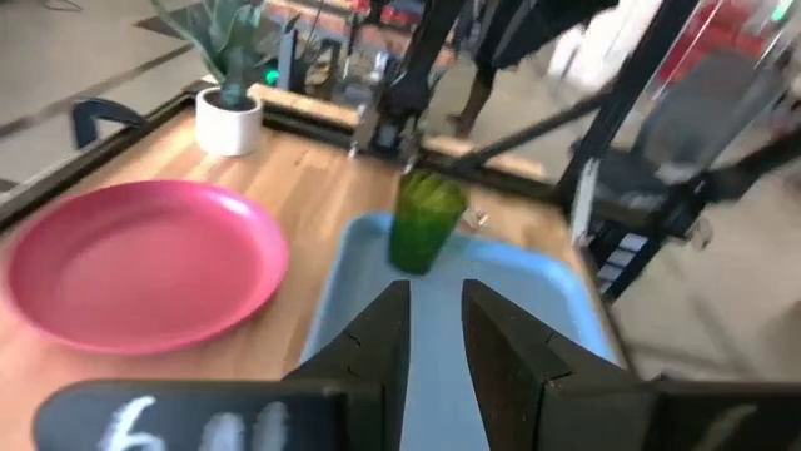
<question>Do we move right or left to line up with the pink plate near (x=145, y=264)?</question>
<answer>left</answer>
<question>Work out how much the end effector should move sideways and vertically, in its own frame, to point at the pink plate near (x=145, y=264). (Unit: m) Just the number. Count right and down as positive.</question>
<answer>(-0.289, 0.129)</answer>
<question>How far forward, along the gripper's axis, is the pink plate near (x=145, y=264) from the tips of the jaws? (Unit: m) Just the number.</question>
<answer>0.297</answer>
